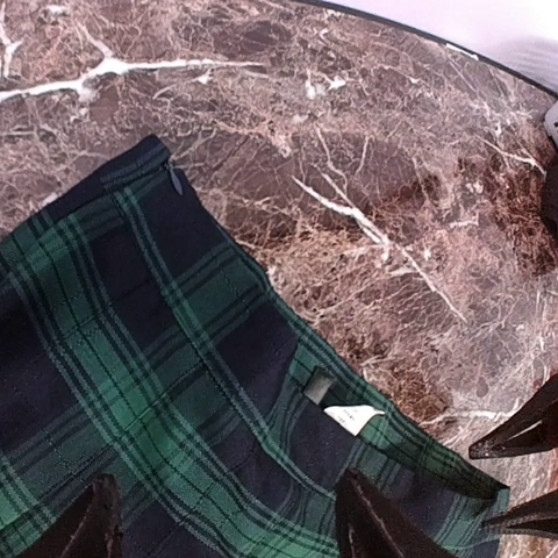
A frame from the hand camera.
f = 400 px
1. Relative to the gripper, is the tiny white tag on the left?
no
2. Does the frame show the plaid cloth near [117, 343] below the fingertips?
no
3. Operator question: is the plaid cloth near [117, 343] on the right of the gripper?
no
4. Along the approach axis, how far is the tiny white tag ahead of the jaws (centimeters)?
approximately 9.8 cm
